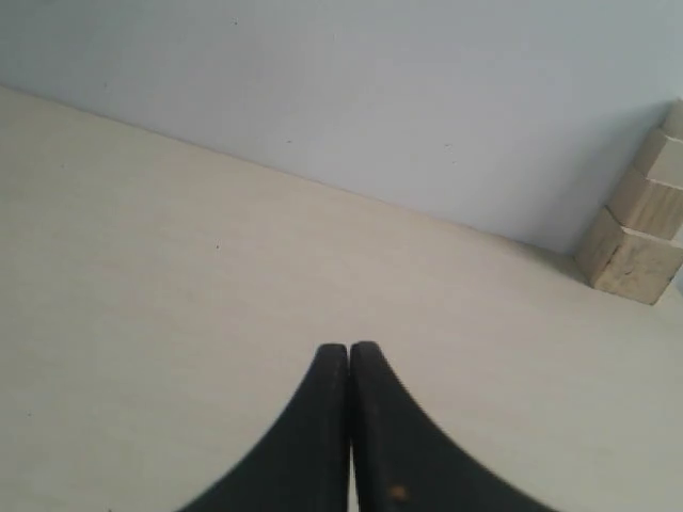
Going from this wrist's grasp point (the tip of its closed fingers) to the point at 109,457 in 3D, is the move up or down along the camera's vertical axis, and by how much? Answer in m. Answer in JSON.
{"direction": "down", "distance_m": 0.090}

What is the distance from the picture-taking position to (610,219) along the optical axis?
2.026 ft

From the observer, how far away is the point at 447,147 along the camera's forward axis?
0.63m

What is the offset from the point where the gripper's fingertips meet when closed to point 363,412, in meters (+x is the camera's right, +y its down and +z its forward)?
(0.002, -0.004, -0.032)

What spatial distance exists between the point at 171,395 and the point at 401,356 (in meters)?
0.18

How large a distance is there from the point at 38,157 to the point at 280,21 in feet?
0.96

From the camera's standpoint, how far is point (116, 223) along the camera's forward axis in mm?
487

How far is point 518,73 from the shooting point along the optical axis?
579 millimetres

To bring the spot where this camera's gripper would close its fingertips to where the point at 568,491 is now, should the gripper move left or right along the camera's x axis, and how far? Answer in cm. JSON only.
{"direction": "right", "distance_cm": 15.1}

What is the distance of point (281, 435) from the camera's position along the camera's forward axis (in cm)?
8.0

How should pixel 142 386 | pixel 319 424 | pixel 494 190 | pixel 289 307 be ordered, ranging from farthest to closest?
pixel 494 190, pixel 289 307, pixel 142 386, pixel 319 424

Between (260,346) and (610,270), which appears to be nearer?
(260,346)

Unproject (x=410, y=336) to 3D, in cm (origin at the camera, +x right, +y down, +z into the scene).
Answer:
(6.1, 8.7, 45.4)

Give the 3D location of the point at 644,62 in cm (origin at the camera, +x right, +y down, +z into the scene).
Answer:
(31.9, -18.2, 55.7)

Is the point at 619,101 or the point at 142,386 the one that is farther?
the point at 619,101

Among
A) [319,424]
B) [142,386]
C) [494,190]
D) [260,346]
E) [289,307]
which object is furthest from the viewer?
[494,190]

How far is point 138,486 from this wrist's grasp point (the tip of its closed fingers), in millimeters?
224

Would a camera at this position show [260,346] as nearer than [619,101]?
Yes

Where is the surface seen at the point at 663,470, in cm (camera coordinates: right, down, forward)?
(24.1, 17.6, 39.5)

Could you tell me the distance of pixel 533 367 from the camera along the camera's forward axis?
463 millimetres

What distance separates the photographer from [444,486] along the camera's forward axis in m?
0.07

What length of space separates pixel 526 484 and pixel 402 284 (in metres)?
0.22

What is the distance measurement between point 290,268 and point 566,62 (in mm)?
367

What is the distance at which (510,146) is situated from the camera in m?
0.62

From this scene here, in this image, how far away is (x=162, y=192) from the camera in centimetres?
55.3

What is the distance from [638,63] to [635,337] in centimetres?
28.8

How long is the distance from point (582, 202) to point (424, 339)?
1.045 ft
